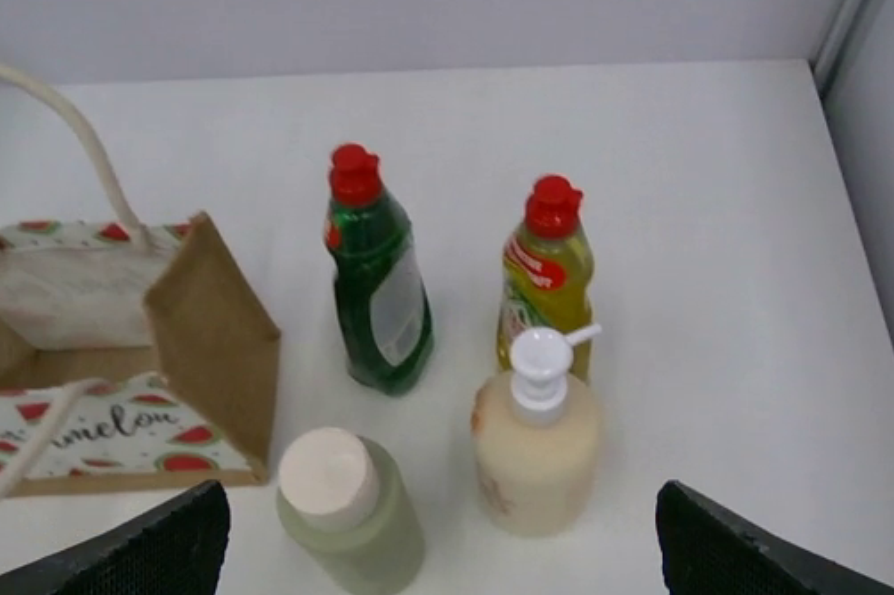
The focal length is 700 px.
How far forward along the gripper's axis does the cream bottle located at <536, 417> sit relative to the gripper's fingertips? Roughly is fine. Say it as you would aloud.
one hundred forty-seven millimetres
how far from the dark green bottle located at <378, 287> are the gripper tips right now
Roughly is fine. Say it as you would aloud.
three hundred eleven millimetres
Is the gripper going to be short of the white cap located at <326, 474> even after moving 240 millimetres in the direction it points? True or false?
false
